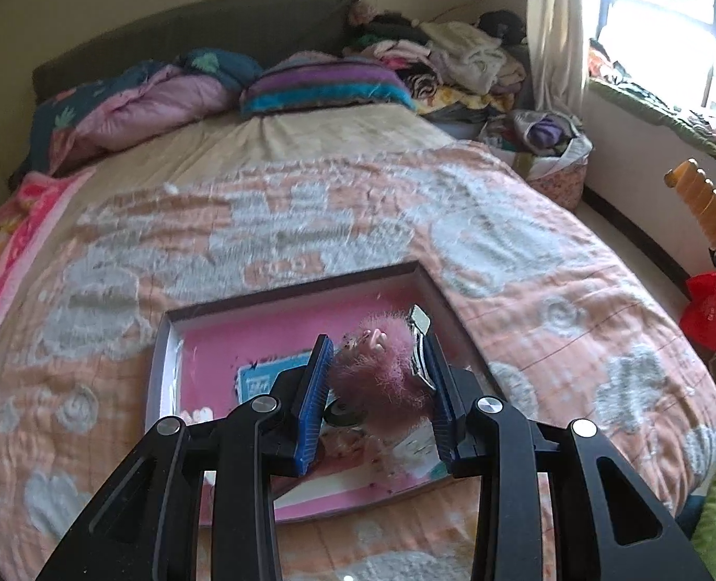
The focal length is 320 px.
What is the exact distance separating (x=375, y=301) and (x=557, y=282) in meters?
0.248

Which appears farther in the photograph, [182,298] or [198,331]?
[182,298]

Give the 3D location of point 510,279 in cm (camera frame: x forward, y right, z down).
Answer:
(38.4, 19.7, -1.2)

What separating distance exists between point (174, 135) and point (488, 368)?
3.873ft

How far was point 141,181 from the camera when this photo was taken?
2.161 ft

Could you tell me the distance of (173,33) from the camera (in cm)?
115.1

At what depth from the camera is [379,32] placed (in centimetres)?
126.6

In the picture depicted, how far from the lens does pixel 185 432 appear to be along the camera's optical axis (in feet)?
0.223

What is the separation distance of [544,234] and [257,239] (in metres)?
0.447

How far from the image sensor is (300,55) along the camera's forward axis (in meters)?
1.152

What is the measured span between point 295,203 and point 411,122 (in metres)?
0.545

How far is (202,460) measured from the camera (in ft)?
0.215

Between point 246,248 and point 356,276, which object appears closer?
point 356,276

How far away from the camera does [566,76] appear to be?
1.123 m

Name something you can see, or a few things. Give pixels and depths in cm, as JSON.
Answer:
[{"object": "pink tray", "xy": [203, 353], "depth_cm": 31.6}, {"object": "fluffy pink hair clip", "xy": [383, 371], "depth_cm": 9.3}, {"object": "bed", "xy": [323, 206], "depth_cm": 51.4}]

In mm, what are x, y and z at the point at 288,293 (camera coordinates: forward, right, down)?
(342, -75, 4)

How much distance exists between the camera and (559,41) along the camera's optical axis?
1.038 meters

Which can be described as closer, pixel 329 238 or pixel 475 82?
pixel 329 238
